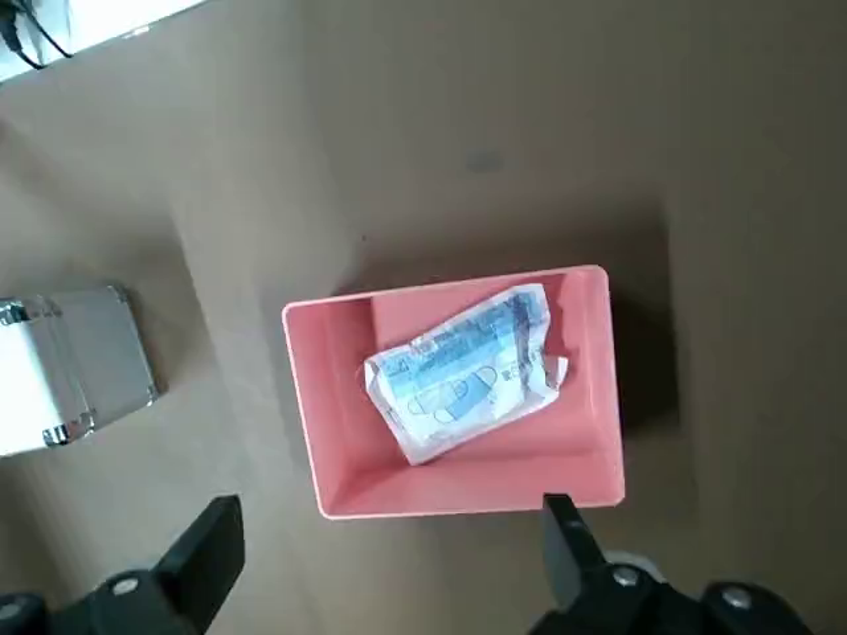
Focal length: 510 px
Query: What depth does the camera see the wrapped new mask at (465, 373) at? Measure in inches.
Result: 22.9 in
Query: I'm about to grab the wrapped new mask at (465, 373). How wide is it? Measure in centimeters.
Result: 13.8 cm
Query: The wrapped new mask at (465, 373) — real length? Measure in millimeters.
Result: 210 mm
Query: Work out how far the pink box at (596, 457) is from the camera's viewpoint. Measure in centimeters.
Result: 58.8 cm
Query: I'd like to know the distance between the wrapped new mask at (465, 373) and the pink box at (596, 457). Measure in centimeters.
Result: 18.0 cm
